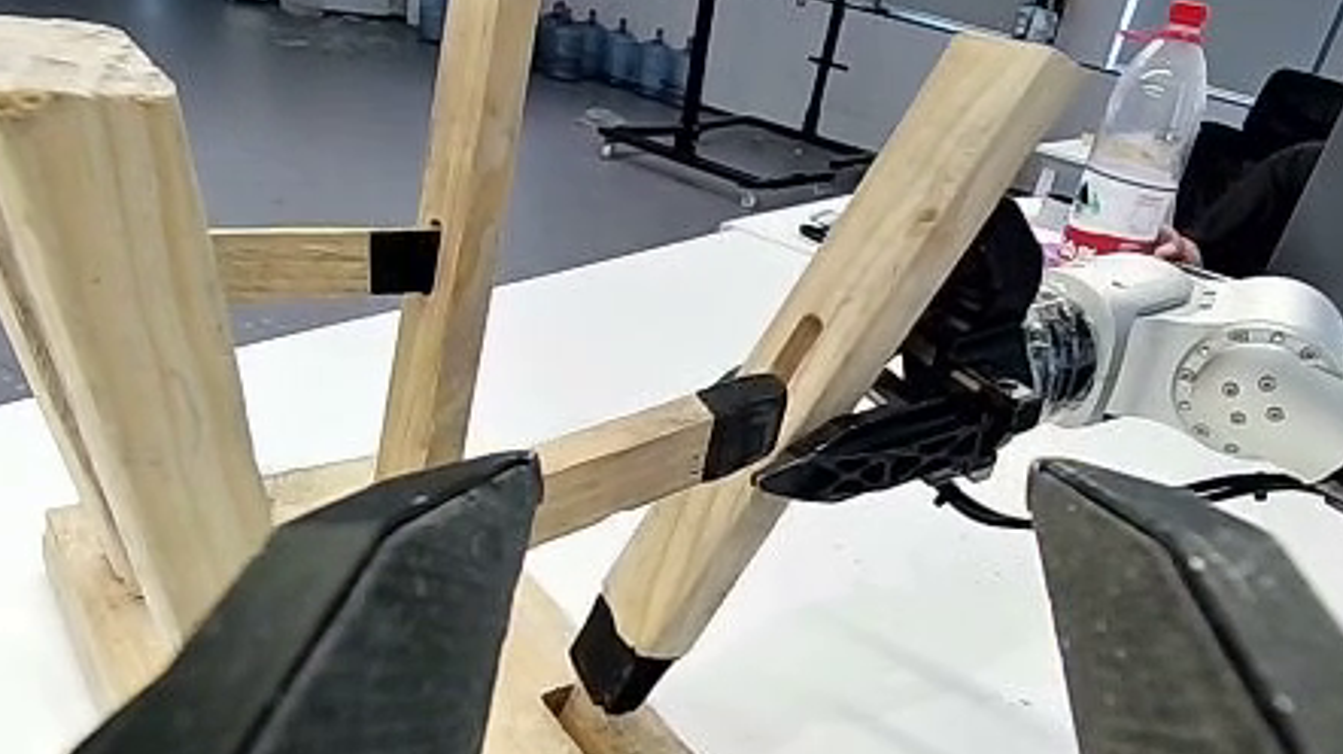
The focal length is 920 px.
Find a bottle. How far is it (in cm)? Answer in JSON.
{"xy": [1125, 199], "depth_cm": 87.5}
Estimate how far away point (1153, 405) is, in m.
0.346
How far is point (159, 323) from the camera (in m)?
0.141
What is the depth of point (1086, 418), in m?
0.349
